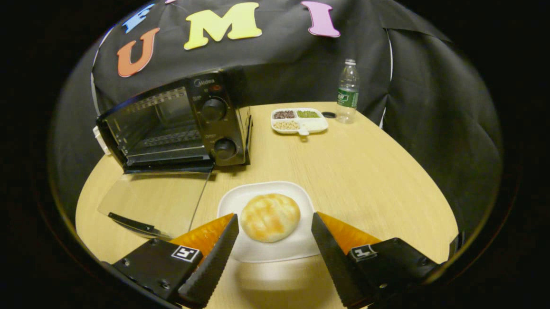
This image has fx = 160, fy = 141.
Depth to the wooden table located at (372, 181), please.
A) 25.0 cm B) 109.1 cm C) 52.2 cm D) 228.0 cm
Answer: A
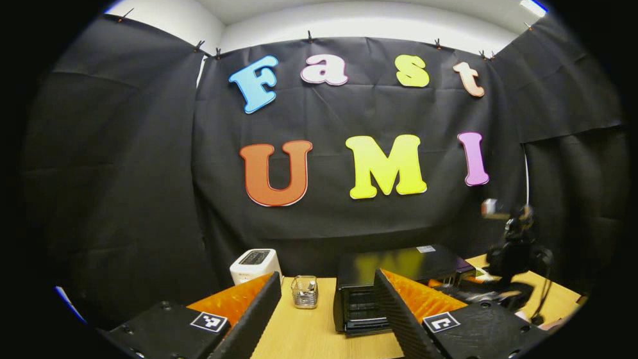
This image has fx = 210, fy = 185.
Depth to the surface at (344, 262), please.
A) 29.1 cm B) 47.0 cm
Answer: B
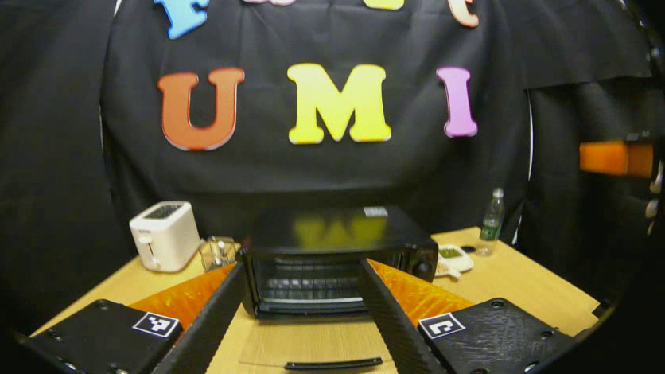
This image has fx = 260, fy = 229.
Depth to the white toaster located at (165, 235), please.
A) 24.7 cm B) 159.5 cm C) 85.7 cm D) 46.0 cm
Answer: D
